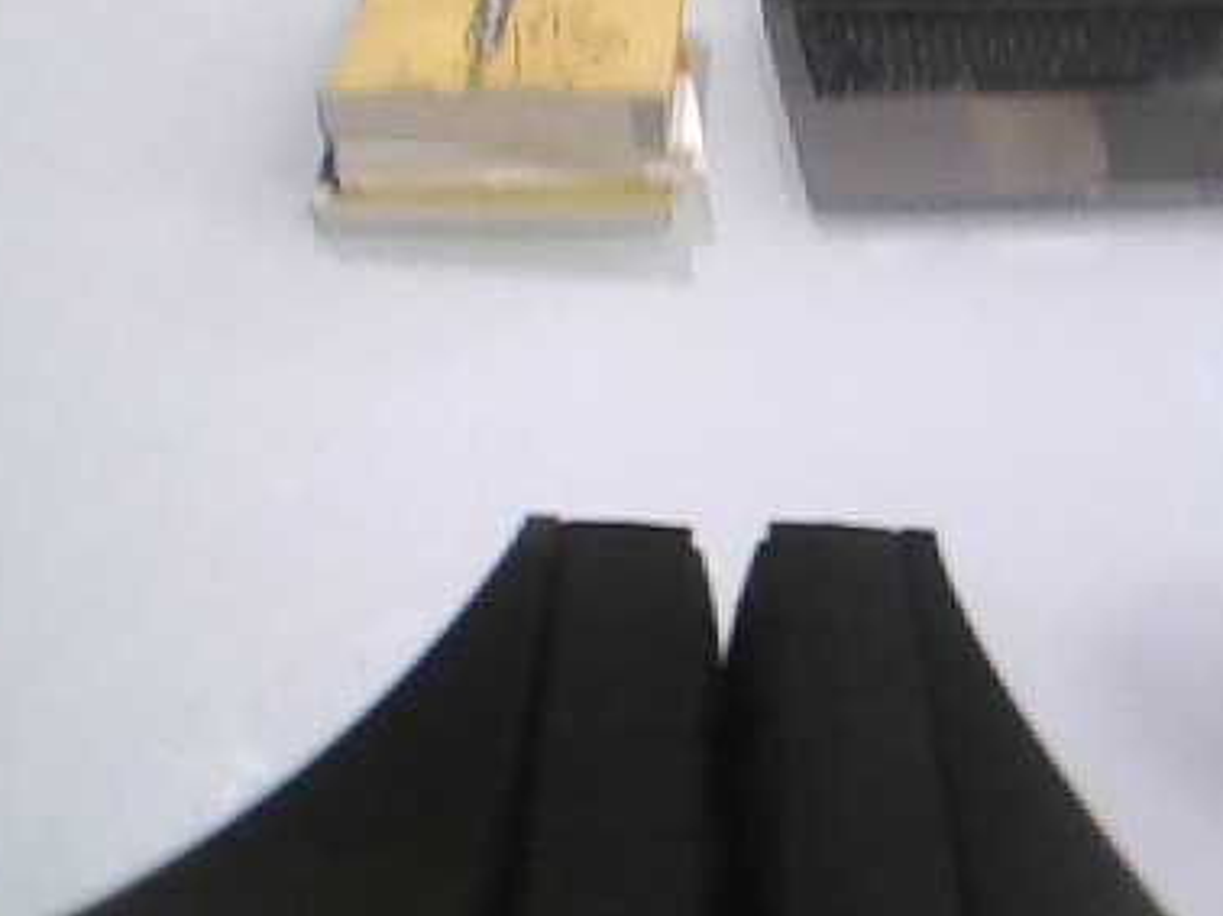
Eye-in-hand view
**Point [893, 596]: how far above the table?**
317 millimeters

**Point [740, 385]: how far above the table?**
0 millimeters

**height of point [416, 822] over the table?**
327 millimeters

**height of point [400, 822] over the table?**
327 millimeters

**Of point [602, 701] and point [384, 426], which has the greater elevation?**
Point [602, 701]

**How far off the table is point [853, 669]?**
320 millimeters

